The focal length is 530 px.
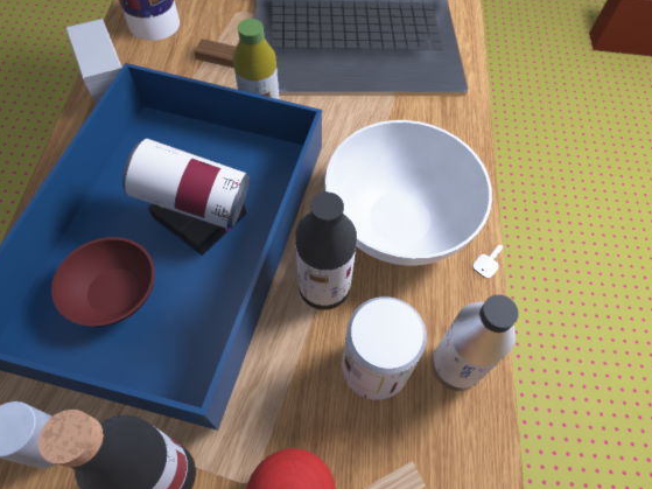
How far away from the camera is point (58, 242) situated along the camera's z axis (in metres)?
0.642

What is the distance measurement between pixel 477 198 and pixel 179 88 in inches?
15.96

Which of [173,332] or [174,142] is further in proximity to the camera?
[174,142]

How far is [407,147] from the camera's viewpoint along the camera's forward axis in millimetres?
672

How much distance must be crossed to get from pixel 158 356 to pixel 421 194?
37.0 cm

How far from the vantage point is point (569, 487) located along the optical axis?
1.112 meters

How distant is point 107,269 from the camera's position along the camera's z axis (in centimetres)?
62.0

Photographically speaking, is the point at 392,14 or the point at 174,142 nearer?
the point at 174,142

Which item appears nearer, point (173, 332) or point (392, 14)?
point (173, 332)

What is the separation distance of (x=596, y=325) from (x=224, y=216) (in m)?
1.090

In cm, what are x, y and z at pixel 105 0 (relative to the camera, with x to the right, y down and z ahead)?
(-74.7, -83.1, 183.3)

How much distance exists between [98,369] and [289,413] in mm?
205

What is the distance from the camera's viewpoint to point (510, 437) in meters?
0.543

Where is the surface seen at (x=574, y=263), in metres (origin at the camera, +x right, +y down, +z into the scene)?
(0.668, 0.050, 1.375)

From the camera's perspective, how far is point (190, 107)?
719 mm

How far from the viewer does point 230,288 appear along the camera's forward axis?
2.020ft

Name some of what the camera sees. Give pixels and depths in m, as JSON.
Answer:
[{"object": "block", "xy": [393, 488], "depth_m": 0.502}, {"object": "bottle", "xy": [475, 342], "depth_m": 0.461}, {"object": "can", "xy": [381, 347], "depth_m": 0.474}]

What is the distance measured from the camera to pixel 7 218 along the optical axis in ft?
4.633
